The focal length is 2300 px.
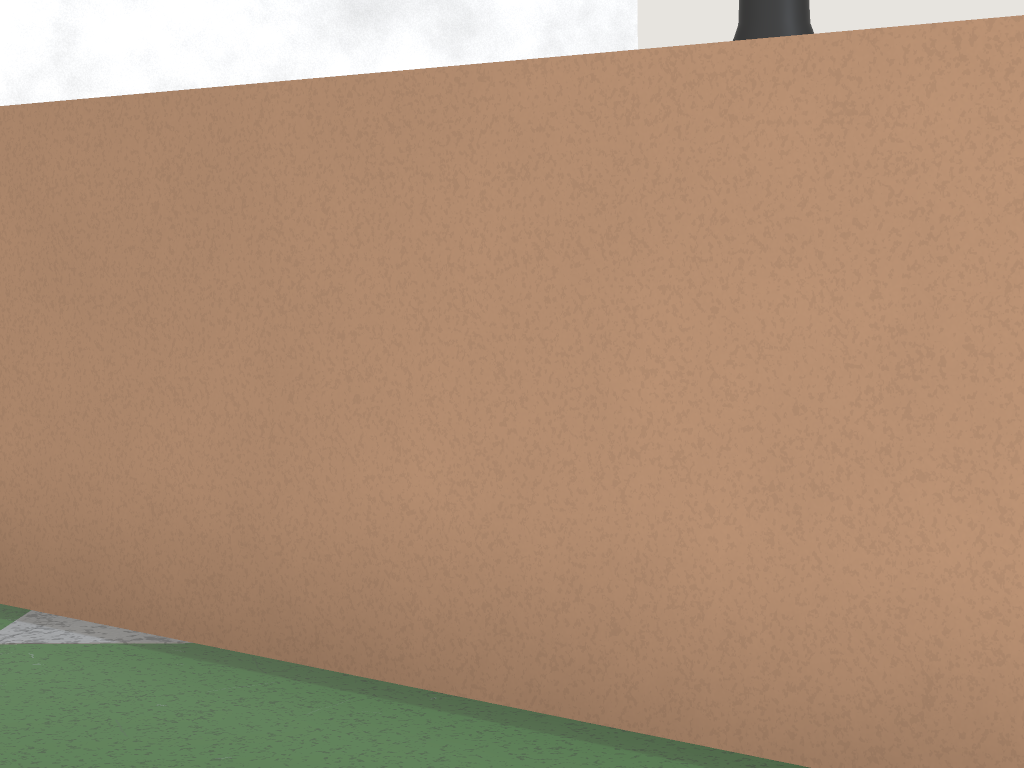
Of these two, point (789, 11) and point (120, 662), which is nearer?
point (120, 662)

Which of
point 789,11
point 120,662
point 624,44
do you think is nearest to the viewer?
point 120,662

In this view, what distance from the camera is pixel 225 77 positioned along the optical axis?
1.222 metres

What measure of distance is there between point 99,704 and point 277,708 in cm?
3.5

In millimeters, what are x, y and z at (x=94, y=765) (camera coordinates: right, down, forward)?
(-71, 65, 390)

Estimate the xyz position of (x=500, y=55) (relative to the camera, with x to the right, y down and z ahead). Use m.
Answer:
(-0.006, -0.184, 1.289)

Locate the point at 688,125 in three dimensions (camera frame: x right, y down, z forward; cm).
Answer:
(3.0, -4.4, 39.1)

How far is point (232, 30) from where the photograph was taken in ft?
4.009

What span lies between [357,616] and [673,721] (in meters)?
0.086

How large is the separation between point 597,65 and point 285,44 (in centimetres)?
85.0

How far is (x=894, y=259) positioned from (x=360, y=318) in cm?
13.1

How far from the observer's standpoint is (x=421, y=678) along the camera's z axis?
449mm

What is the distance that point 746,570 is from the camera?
1.271ft

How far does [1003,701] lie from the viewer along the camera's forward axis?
1.154ft

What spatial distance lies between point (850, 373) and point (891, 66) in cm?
4.9

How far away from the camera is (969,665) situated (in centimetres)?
35.6

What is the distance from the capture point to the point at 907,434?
0.362 meters

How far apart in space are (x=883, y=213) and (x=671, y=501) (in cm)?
6.7

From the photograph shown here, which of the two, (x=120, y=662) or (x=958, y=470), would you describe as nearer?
(x=958, y=470)

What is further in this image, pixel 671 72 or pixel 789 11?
pixel 789 11

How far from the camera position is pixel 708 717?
39.5cm

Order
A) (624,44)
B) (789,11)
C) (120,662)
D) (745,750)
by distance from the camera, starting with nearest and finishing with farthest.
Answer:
1. (745,750)
2. (120,662)
3. (789,11)
4. (624,44)

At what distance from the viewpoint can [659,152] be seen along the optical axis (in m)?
0.396
